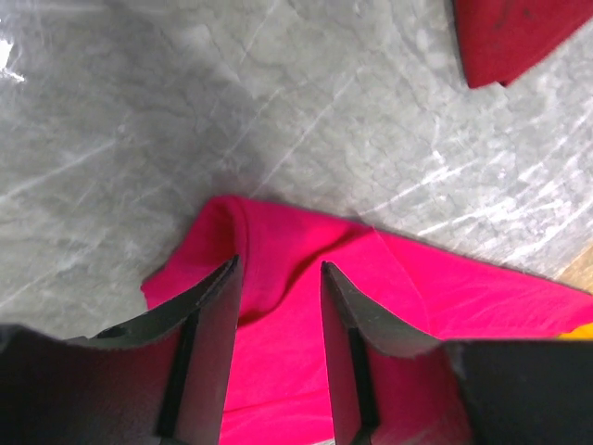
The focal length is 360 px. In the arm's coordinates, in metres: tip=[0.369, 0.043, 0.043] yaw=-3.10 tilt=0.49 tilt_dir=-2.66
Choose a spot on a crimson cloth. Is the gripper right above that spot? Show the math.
Crimson cloth: at (451, 296)
Where the gripper would land: (259, 233)
Error right in the image ≈ 0.163 m
Error up in the image ≈ -0.127 m
Image right, in the arm's axes = (cos(yaw), sin(yaw)) = (cos(-3.10), sin(-3.10)) = (-0.999, -0.042)
Image up, in the arm's axes = (-sin(yaw), cos(yaw)) = (0.042, -0.999)
Move = error right · image right + error up · image up = 0.163 · (-0.999, -0.042) + (-0.127) · (0.042, -0.999) = (-0.168, 0.120) m
New position = tip + move = (0.369, 0.043) + (-0.168, 0.120) = (0.201, 0.163) m
Length of the move = √((-0.168)² + 0.120²) = 0.206 m
Lined up (within 0.02 m)? 0.206 ≥ 0.02, so no
